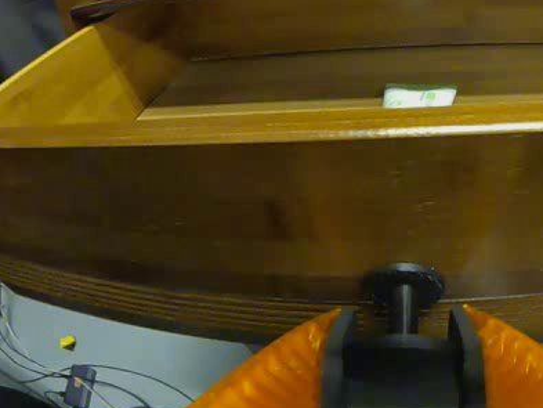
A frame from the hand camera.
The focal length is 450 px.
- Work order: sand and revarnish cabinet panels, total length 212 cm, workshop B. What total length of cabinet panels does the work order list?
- The work order lists a total length of 212 cm.
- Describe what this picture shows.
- A gripper with orange fingers is at the round black knob of an open brown wooden drawer with a small white and green item inside, while cables and a small yellow object lie on the grey floor below.
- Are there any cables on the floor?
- Yes, at the lower left.
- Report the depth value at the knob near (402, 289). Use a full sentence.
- Seen from the camera, the knob near (402, 289) lies at a depth of 14.3 cm.
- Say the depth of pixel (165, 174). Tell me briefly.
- The distance between the lens and pixel (165, 174) is 14.2 cm.
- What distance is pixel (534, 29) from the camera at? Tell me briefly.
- The scene depth at pixel (534, 29) is 32.2 cm.
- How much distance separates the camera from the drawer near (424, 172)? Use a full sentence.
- Along the camera's viewing axis, the drawer near (424, 172) is 11.6 cm out.
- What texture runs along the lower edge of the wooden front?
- It has parallel horizontal grooves running along it.
